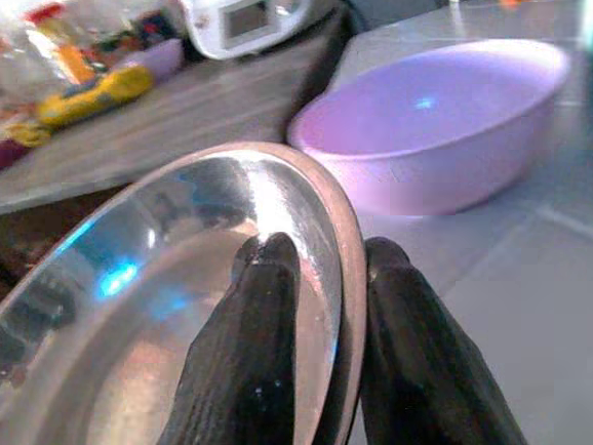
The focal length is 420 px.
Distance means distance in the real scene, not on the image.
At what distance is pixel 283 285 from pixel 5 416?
0.521 feet

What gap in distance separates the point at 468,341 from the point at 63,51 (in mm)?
1132

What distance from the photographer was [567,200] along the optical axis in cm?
18.3

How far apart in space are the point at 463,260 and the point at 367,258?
0.368ft

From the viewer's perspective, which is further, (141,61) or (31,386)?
(141,61)

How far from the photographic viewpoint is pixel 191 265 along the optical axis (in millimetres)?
178

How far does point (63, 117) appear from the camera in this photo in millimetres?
876

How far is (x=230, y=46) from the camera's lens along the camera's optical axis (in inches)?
29.56

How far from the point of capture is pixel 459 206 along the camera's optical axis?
0.198 metres

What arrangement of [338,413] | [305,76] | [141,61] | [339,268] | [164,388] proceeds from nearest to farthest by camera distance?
1. [338,413]
2. [339,268]
3. [164,388]
4. [305,76]
5. [141,61]

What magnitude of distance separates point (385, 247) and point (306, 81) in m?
0.449

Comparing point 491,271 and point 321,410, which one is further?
point 491,271

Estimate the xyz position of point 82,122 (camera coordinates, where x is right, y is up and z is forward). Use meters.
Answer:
(-0.430, 0.201, 0.828)

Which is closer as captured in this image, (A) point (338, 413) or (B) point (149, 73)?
(A) point (338, 413)

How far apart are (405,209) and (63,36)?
40.82 inches

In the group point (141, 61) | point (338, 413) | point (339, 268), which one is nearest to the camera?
point (338, 413)

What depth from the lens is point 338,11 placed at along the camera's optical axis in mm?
765

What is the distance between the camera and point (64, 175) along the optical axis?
1.862 feet

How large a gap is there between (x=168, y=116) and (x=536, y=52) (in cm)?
49.4

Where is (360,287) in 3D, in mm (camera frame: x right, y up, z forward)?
(12, -13, 80)

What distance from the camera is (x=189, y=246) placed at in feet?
0.593

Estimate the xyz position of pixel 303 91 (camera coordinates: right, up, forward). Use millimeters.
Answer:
(8, 153, 486)

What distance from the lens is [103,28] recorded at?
98.0 cm
